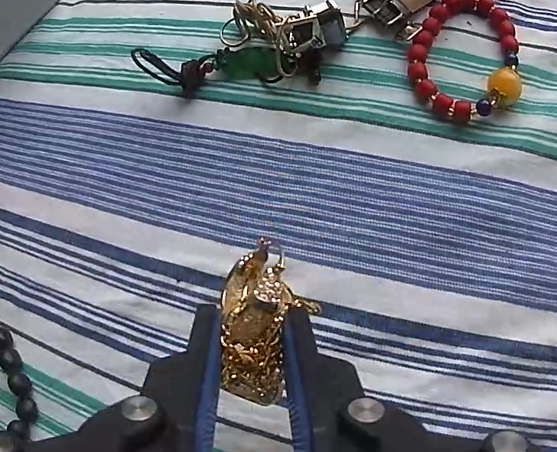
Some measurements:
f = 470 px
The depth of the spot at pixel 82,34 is 24.9 cm.
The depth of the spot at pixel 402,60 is 20.5 cm.
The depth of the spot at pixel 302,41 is 20.1 cm.
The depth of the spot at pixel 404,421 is 7.9 cm.
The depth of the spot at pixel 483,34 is 20.1 cm.
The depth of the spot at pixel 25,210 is 22.1 cm.
